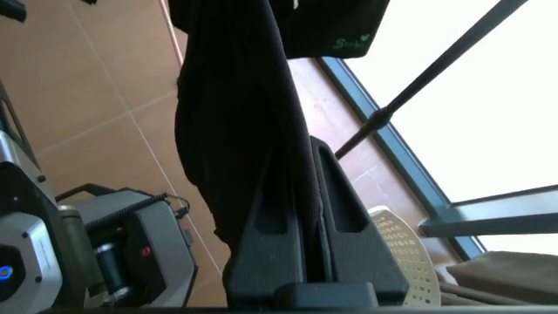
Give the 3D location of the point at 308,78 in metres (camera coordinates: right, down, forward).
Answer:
(0.170, -0.444, 1.552)

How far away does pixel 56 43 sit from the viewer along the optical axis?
4.248 ft

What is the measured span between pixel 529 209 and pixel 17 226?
4.144 feet

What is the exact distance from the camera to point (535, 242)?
3.366 feet

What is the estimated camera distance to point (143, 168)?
119.9 cm

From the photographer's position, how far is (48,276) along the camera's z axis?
0.366m

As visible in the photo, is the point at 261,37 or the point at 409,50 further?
the point at 409,50

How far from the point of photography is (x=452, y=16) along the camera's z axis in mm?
1071

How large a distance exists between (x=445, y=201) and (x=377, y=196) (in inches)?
13.67

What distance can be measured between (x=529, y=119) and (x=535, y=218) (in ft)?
1.257

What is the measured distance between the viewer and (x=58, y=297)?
369 millimetres

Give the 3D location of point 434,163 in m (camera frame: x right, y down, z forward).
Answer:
(0.807, 0.026, 1.435)

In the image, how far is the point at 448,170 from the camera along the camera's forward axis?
1.388 metres

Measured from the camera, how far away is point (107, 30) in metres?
1.364

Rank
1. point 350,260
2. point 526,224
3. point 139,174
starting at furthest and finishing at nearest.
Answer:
point 139,174
point 526,224
point 350,260

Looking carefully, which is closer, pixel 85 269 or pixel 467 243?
pixel 85 269

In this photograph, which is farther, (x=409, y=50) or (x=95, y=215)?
(x=409, y=50)

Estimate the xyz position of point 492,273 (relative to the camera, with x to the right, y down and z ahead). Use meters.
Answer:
(0.830, 0.444, 1.074)

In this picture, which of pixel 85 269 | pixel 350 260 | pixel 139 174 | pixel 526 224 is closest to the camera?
pixel 350 260

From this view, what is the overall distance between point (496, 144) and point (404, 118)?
0.445 metres

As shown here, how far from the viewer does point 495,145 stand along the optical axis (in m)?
1.139

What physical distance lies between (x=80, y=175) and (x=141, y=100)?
410 mm

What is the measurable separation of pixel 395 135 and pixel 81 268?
1.407 meters
